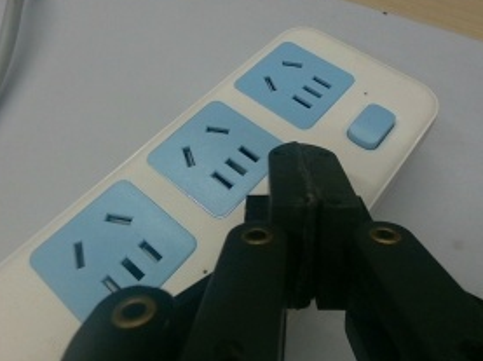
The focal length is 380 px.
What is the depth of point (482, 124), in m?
0.171
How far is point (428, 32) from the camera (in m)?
0.206
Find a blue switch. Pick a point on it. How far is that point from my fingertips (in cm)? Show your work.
Where the fingertips would meet: pixel (296, 176), depth ≈ 11.2 cm
Blue switch: pixel (370, 126), depth ≈ 12.9 cm
Forward = object depth − fingertip depth = 12.9 − 11.2 = 1.7 cm
Right of the fingertips ≈ 2.7 cm
Down from the fingertips ≈ -1.6 cm
Distance = √(forward² + right² + down²) = √(1.7² + 2.7² + (-1.6)²) = 3.6 cm
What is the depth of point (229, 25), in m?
0.206
